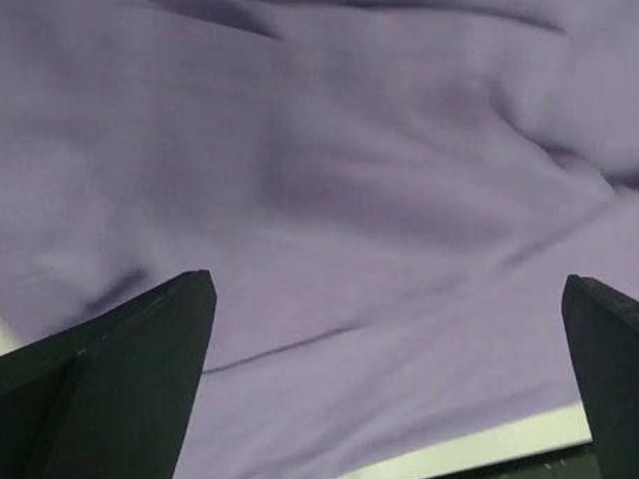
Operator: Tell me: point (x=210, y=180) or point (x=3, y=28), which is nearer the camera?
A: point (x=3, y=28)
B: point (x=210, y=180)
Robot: A
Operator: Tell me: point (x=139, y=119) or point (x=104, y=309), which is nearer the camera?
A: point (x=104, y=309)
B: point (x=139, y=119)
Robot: B
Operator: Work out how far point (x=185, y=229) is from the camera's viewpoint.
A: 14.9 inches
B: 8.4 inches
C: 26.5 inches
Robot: B
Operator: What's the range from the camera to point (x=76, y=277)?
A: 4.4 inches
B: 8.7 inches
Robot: B
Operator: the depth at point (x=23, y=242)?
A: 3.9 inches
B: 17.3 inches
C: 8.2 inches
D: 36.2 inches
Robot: C
